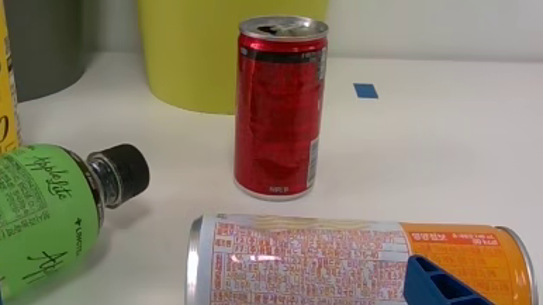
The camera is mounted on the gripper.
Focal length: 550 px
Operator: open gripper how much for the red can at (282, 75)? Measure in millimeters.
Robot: 50 mm.
